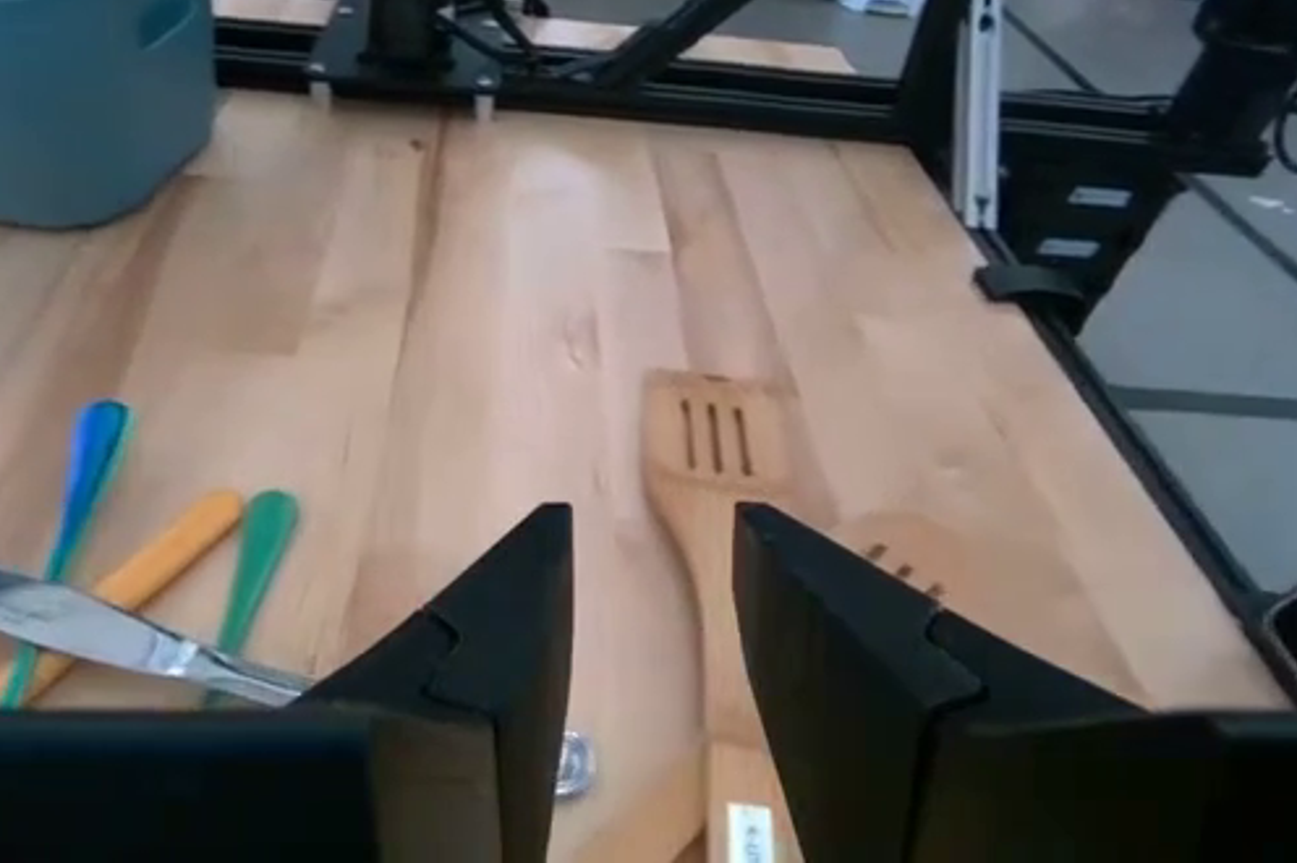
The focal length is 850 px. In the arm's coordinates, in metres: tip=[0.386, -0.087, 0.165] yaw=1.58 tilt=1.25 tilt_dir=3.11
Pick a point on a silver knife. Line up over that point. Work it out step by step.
Silver knife: at (48, 626)
Going straight down, the gripper lands: below the picture
Gap right in the picture ≈ -0.154 m
Gap up in the picture ≈ 0.082 m
Picture right, in the arm's axes = (cos(yaw), sin(yaw)) = (cos(1.58), sin(1.58)) = (-0.009, 1.000)
Picture up, in the arm's axes = (-sin(yaw), cos(yaw)) = (-1.000, -0.009)
Move = gap right × picture right + gap up × picture up = -0.154 × (-0.009, 1.000) + 0.082 × (-1.000, -0.009) = (-0.081, -0.155) m
Target = tip + move = (0.386, -0.087) + (-0.081, -0.155) = (0.305, -0.242) m
Length of the move = √((-0.081)² + (-0.155)²) = 0.175 m
Lined up before moving (within 0.02 m)? 0.175 ≥ 0.02, so no
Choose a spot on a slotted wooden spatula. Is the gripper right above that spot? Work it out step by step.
Slotted wooden spatula: at (709, 445)
Going straight down, the gripper lands: below the picture
Gap right in the picture ≈ 0.064 m
Gap up in the picture ≈ 0.198 m
Picture right, in the arm's axes = (cos(yaw), sin(yaw)) = (cos(1.58), sin(1.58)) = (-0.009, 1.000)
Picture up, in the arm's axes = (-sin(yaw), cos(yaw)) = (-1.000, -0.009)
Move = gap right × picture right + gap up × picture up = 0.064 × (-0.009, 1.000) + 0.198 × (-1.000, -0.009) = (-0.199, 0.062) m
Target = tip + move = (0.386, -0.087) + (-0.199, 0.062) = (0.187, -0.025) m
Length of the move = √((-0.199)² + 0.062²) = 0.208 m
Lined up (within 0.02 m)? 0.208 ≥ 0.02, so no
